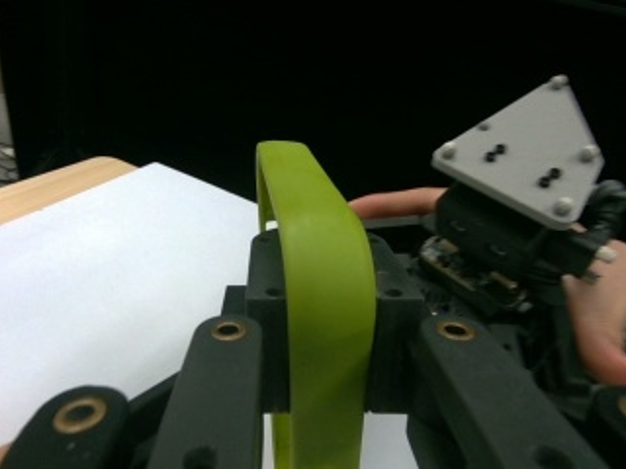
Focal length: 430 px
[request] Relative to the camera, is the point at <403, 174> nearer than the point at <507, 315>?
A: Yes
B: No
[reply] B
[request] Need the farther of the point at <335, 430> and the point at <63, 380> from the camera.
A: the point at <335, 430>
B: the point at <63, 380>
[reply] B
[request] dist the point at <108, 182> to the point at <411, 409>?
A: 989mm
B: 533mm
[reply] B
